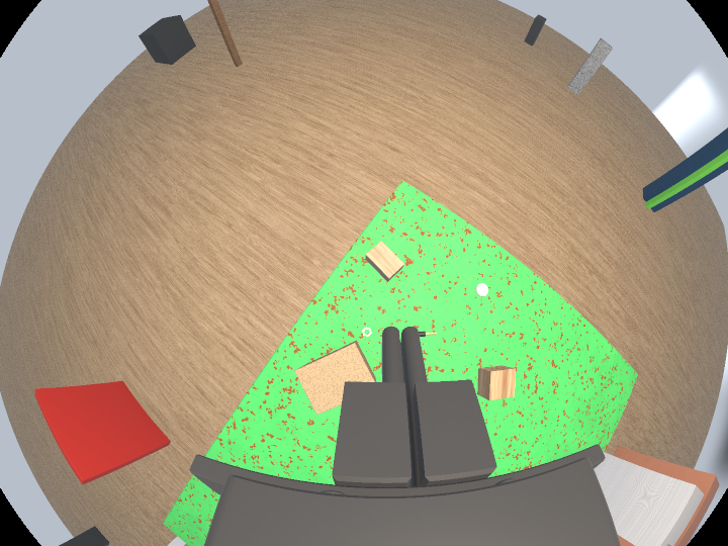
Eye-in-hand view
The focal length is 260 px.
Input: Estimate the camera's range to pixel <479, 135>. Round it.
Output: 123 cm.
Input: Estimate the camera's range to the box @ <333, 376>. Round it.
Output: 30 cm.
Input: Estimate the camera's range to the block @ <384, 261>. Round it.
Output: 39 cm.
Input: Estimate the camera's range to the coin @ <481, 289>. Round it.
Output: 41 cm.
Input: Estimate the camera's range to the cube @ <496, 382>. Round it.
Output: 33 cm.
Input: Estimate the camera's range to pixel <417, 34>. Round it.
Output: 148 cm.
Input: From the camera, how far is pixel <178, 501>? Round it.
Output: 31 cm.
Input: How far away from the viewer does pixel <518, 100> sit? Round it.
Output: 132 cm.
